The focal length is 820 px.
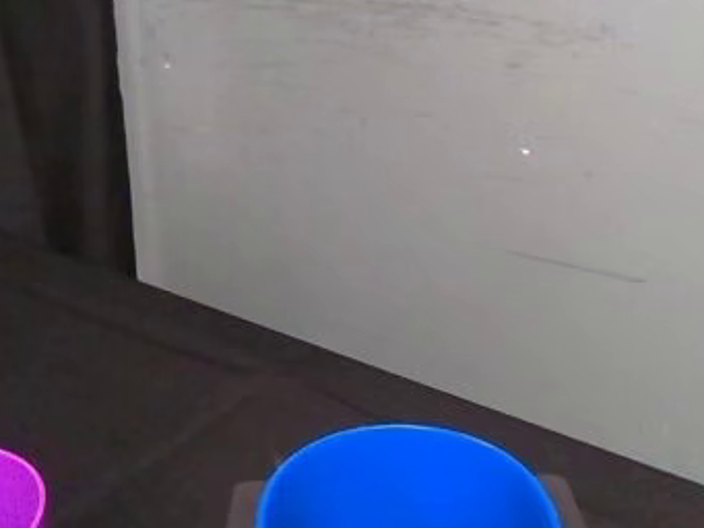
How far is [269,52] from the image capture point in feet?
2.527

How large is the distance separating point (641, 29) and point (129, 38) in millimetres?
536

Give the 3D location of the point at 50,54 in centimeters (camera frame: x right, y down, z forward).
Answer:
(-30.8, -21.4, 82.5)

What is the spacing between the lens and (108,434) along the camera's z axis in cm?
37.4

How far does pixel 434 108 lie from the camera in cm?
69.1

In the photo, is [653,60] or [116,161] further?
[116,161]

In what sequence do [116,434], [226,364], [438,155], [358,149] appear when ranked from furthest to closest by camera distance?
1. [358,149]
2. [438,155]
3. [226,364]
4. [116,434]

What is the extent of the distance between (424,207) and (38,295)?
0.351 metres

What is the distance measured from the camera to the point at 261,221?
2.785 ft

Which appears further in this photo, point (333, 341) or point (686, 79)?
point (333, 341)

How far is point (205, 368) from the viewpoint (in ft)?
1.406

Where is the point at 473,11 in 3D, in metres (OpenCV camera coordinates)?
(0.096, -0.201, 0.644)

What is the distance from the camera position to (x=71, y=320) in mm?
474

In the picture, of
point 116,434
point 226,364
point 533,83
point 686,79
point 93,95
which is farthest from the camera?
point 93,95

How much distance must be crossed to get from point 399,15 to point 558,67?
145 mm

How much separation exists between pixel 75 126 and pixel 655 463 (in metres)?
0.652

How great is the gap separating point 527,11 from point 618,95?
95mm

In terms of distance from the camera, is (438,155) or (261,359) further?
(438,155)

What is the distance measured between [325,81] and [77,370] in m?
0.408

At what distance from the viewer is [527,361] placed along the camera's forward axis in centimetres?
72.1

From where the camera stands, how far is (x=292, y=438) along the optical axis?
371mm

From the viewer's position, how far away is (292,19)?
0.744 metres

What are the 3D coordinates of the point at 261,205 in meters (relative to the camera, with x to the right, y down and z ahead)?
(-0.094, -0.061, 0.841)
